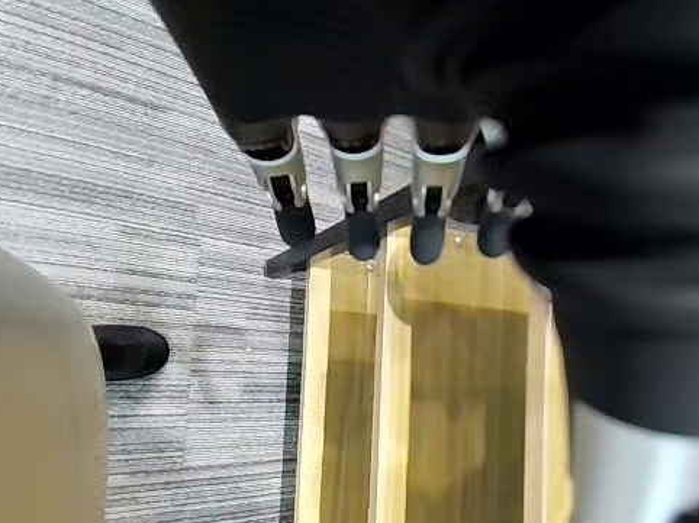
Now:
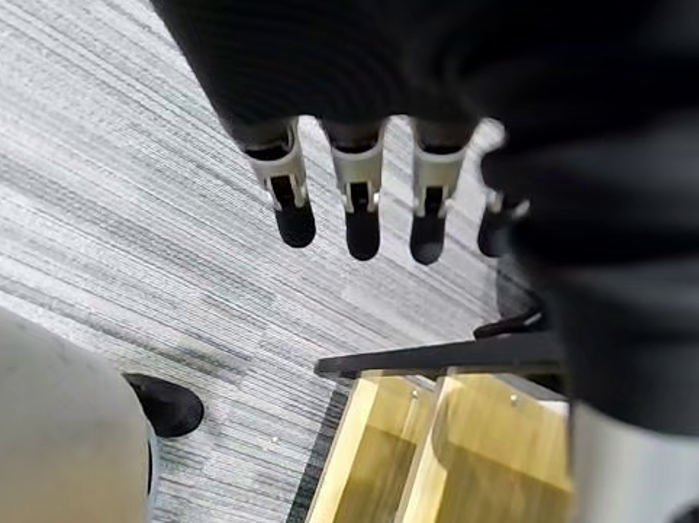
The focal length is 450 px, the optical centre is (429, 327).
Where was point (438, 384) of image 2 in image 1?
[382, 247]
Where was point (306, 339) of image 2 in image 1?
[246, 244]
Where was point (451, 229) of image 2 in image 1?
hidden
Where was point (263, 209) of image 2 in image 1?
[148, 111]
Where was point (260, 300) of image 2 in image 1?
[182, 216]
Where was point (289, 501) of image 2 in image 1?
[282, 401]
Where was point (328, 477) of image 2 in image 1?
[309, 369]
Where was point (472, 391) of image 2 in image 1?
hidden
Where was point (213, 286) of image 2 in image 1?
[126, 213]
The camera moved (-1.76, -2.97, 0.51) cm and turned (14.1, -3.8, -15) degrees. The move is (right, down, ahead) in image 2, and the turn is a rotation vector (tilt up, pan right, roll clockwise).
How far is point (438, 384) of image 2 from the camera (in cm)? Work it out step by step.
Same point in image 1: (382, 247)
Lens distortion: small
With the camera's turn undone = (382, 247) rotated by (-14.1, 3.8, 15) degrees = (420, 352)
Disparity in y = 352 - 384 = -32 px
Pixels from centre = 352 - 327 = 25 px
Depth = (focal length * move down - pixels from centre * move ahead) / disparity = (450 * (-2.97) - 25 * 0.51) / (-32) = (-1336.5 - 12.75) / (-32) = -1349.25 / (-32) = 42.2 cm
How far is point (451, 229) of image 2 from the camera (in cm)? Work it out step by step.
Same point in image 1: hidden, so can't triangulate
Depth by eye: about 79.3 cm
